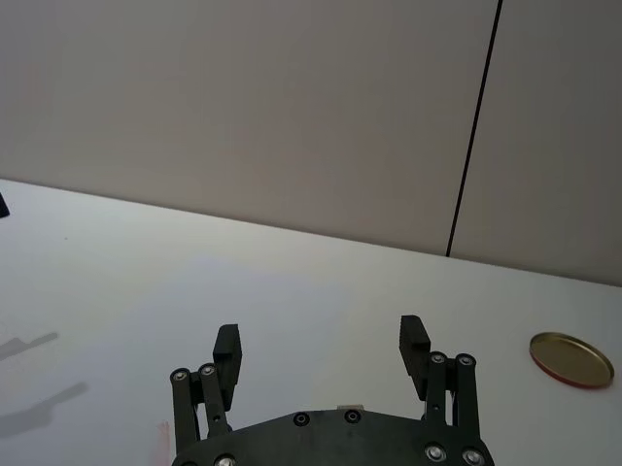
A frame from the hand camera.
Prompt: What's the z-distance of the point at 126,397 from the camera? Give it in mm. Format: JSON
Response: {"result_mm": 299}

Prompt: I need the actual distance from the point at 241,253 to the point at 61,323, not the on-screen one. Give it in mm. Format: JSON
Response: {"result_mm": 209}

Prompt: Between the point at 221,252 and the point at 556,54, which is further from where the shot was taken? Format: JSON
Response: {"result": "point at 221,252"}

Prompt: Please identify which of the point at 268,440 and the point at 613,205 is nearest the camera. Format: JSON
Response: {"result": "point at 268,440"}

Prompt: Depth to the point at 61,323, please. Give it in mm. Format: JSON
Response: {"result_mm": 368}

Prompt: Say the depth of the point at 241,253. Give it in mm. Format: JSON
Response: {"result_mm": 498}

